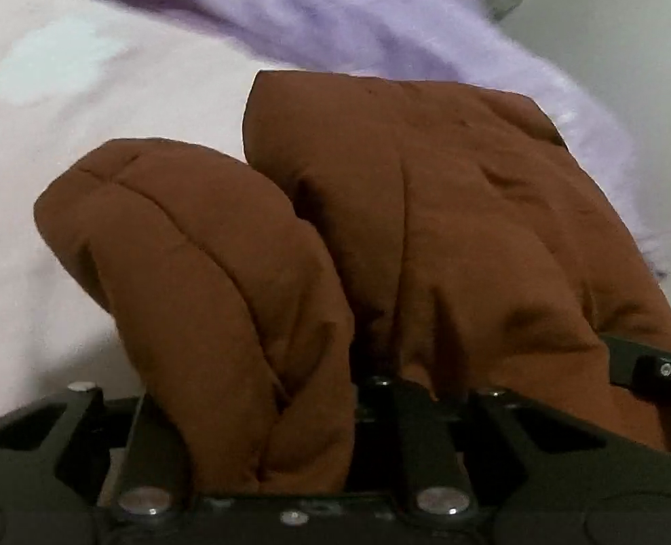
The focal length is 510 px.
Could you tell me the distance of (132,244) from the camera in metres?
0.093

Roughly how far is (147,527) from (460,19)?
87.2 centimetres

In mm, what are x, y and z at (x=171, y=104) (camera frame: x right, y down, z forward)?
(-123, -126, 355)

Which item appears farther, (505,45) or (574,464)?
(505,45)

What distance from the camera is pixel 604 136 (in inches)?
37.50

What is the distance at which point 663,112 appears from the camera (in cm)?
150.8

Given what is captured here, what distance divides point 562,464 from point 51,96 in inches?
13.44

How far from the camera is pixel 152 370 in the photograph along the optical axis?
8.6 centimetres

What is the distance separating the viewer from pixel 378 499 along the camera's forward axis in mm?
65

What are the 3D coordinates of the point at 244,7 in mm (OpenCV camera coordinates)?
(-91, -274, 471)

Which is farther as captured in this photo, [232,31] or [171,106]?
[232,31]

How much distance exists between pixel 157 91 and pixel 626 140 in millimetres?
1092

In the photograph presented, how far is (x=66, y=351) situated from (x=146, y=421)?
149mm

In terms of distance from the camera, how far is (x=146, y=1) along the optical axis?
417 millimetres

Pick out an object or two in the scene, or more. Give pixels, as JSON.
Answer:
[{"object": "folded brown jacket", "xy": [454, 224]}]

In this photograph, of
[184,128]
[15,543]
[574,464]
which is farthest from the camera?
[184,128]

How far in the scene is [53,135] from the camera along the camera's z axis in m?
0.269

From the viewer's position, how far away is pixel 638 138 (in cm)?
158.2
